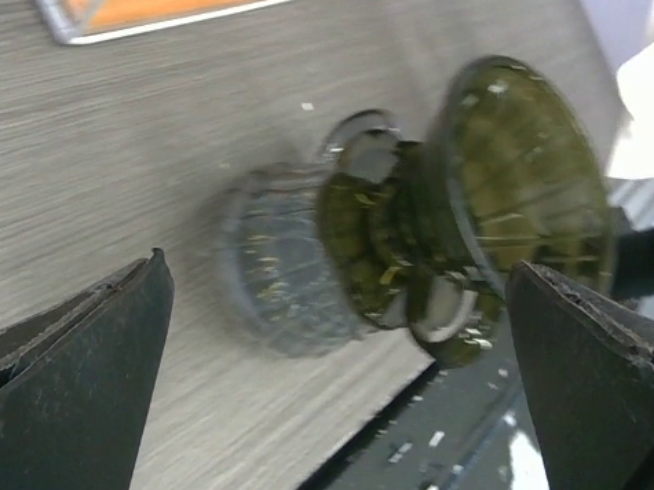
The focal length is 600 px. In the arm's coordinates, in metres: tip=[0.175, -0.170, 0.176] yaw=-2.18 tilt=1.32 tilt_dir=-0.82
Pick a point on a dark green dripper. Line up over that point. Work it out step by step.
Dark green dripper: pixel (412, 216)
Going straight down, the gripper lands at: (105, 338)
Error right in the picture ≈ 0.056 m
Error up in the picture ≈ 0.034 m
Picture right, in the arm's axes = (cos(yaw), sin(yaw)) = (cos(-2.18), sin(-2.18)) = (-0.572, -0.820)
Picture up, in the arm's axes = (-sin(yaw), cos(yaw)) = (0.820, -0.572)
Move = error right * picture right + error up * picture up = 0.056 * (-0.572, -0.820) + 0.034 * (0.820, -0.572) = (-0.004, -0.065) m
Target = tip + move = (0.175, -0.170) + (-0.004, -0.065) = (0.171, -0.235) m
Length of the move = sqrt((-0.004)^2 + (-0.065)^2) = 0.065 m
Lined up before the move (within 0.02 m)? 0.065 >= 0.02, so no
